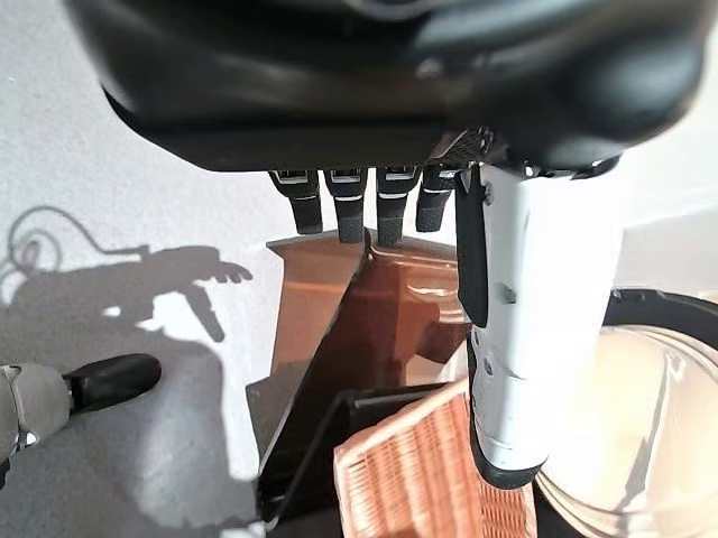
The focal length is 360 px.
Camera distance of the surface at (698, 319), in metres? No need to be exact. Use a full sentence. Relative to the camera, the surface at (698, 319) sits at a depth of 0.45 metres.
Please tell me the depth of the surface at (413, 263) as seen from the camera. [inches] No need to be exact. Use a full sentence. The distance between the lens and the surface at (413, 263) is 16 inches.
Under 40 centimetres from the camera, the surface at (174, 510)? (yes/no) no
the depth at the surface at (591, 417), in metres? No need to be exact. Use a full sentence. The estimated depth of the surface at (591, 417) from the camera is 0.48 metres.
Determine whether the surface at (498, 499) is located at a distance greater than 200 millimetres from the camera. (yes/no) yes
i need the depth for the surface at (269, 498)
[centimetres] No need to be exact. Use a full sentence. The distance from the camera to the surface at (269, 498) is 56 centimetres.
